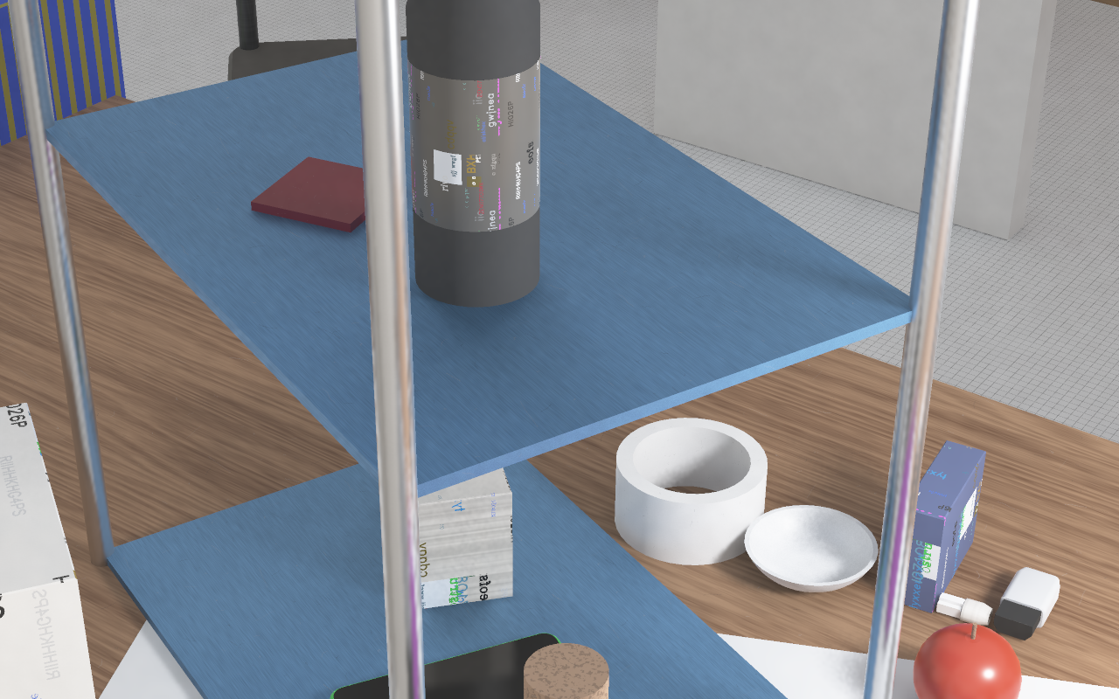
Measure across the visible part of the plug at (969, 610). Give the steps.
True size ≈ 3.2 cm
Edge pixels: (938, 601), (990, 617)
Apparent size = √((990 − 938)² + (617 − 601)²) = 54 px
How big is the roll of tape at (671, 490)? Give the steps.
True size ≈ 9.6 cm
Edge pixels: (615, 488), (765, 494)
Apparent size = √((765 − 615)² + (494 − 488)²) = 150 px
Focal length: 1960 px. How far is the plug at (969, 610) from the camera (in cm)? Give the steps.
Depth = focal length × true size / apparent size = 1960 × 3.2 / 54 = 116.1 cm
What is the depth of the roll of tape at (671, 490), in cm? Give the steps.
Depth = focal length × true size / apparent size = 1960 × 9.6 / 150 = 125.4 cm
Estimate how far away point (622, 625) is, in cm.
118.2
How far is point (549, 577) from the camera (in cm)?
122.0
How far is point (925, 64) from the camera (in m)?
3.269
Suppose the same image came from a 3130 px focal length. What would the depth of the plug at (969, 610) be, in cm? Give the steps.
Depth = focal length × true size / apparent size = 3130 × 3.2 / 54 = 185.5 cm
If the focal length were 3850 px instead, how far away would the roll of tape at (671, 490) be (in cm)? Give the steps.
Depth = focal length × true size / apparent size = 3850 × 9.6 / 150 = 246.4 cm
